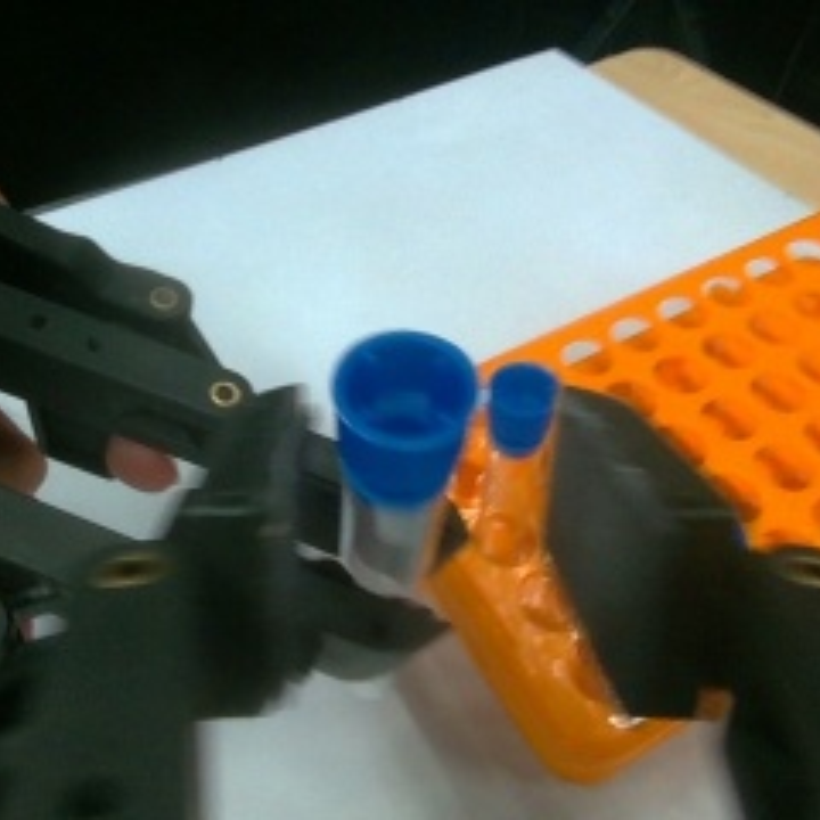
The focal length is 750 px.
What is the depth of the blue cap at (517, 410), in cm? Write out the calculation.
Real span ≈ 2.2 cm
Edges: (503, 453), (532, 366)
Span in the image = sqrt((532 - 503)^2 + (453 - 366)^2) = 92 px
Distance from the camera = focal length * real span / span in the image = 750 * 2.2 / 92 = 17.9 cm
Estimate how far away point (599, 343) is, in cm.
26.8
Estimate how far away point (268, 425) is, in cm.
9.1
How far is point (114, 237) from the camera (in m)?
0.40
